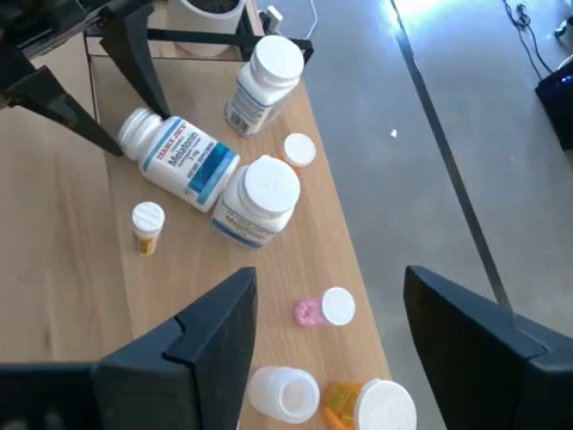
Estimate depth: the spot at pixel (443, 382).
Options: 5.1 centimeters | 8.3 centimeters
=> 8.3 centimeters
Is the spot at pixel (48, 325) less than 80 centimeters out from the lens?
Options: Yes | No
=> Yes
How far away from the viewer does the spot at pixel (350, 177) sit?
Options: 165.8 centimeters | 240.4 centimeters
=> 165.8 centimeters
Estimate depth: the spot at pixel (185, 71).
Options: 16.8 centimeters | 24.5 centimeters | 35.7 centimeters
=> 35.7 centimeters
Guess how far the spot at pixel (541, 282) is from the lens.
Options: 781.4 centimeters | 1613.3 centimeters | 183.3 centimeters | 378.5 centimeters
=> 183.3 centimeters
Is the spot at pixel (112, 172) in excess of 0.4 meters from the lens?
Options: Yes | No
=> No
